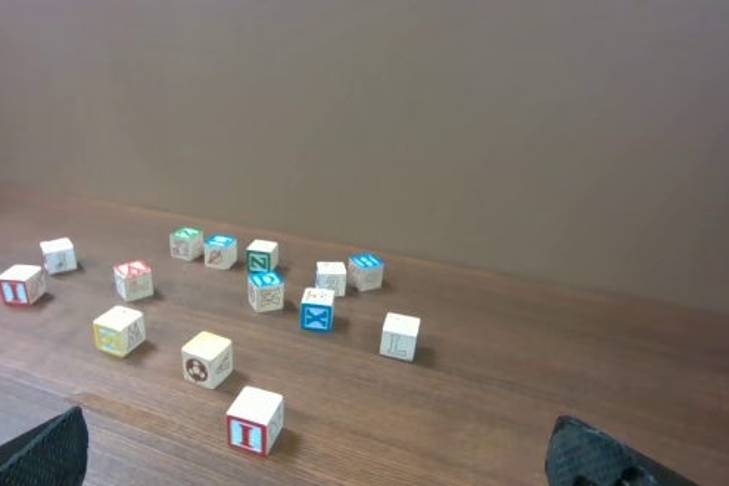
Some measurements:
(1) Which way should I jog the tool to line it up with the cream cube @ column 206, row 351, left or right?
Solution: The cream cube @ column 206, row 351? left.
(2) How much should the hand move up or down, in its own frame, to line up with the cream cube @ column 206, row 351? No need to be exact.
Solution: It's 15 cm down.
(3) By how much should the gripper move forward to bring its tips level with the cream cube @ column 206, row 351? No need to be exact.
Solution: About 24 cm.
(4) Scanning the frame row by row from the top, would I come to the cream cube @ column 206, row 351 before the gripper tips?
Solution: Yes.
